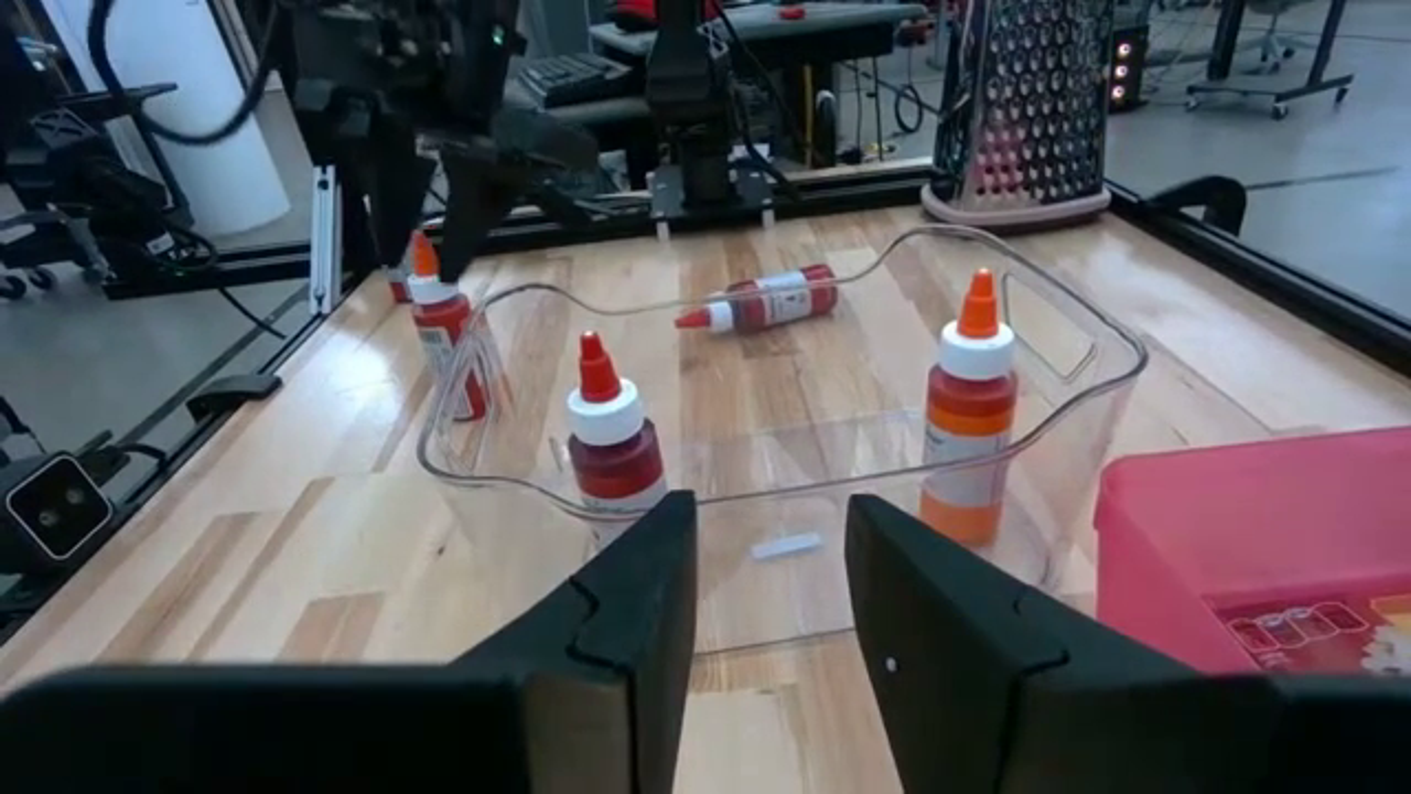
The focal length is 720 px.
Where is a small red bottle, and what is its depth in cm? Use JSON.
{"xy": [614, 451], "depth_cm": 25.9}
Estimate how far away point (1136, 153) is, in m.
3.744
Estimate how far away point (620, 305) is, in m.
0.597
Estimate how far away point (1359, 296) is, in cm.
43.8
